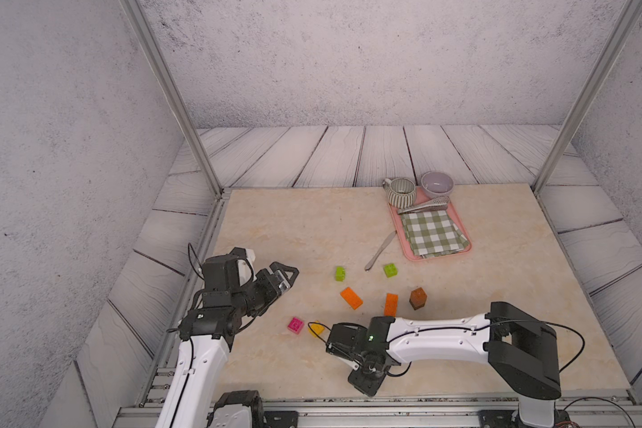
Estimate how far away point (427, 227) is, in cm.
110.3
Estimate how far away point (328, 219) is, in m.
1.156
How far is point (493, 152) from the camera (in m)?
1.165
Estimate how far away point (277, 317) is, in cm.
92.1
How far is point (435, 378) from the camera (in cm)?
82.2
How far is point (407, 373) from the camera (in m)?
0.693
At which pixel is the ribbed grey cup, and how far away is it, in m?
(402, 192), 1.129 m
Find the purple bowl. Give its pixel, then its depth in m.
(438, 184), 1.204 m
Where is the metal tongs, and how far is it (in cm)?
(438, 204), 112.8 cm
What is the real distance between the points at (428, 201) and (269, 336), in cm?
64.8
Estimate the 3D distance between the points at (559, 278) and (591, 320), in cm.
13.4
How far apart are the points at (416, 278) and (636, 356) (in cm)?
56.1
